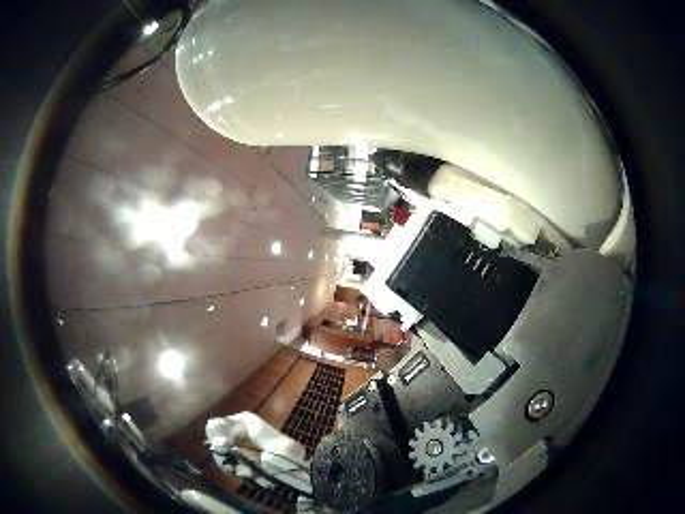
From where the picture was taken, point column 292, row 172 is about 3.53 m away.
Relative to the camera, point column 245, row 204 sits at a depth of 2.50 m.
Looking through the camera, point column 253, row 313 is about 3.01 m away.
Of point column 272, row 210 and point column 200, row 172, nearest the camera position is point column 200, row 172.
